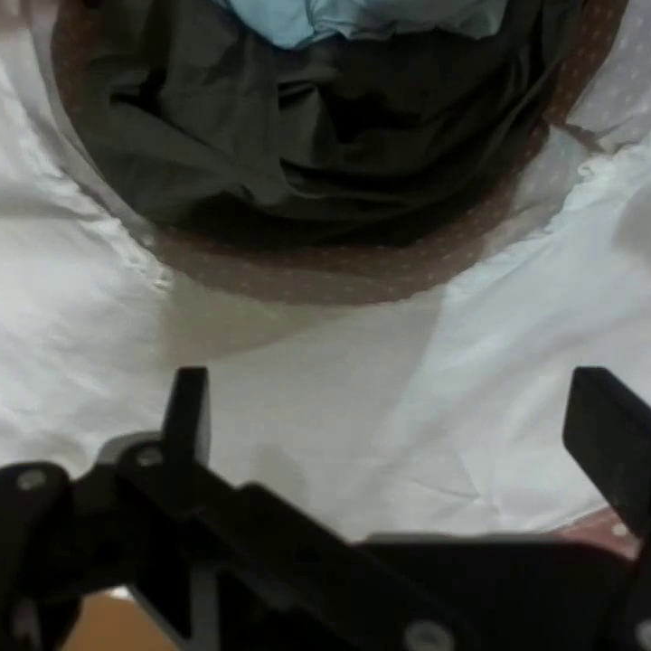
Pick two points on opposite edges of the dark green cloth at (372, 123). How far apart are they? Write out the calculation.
Actual span ≈ 27.7 cm
Endpoints: (75, 123), (534, 123)
Span in the image = 534 − 75 = 459 px
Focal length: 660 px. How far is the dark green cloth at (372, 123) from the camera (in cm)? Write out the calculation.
Depth = focal length × actual span / span in the image = 660 × 27.7 / 459 = 39.8 cm
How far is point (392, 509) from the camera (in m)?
0.309
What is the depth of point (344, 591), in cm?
7.5
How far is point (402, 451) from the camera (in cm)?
32.0
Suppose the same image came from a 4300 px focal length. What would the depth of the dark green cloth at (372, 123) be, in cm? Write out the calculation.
Depth = focal length × actual span / span in the image = 4300 × 27.7 / 459 = 259.5 cm
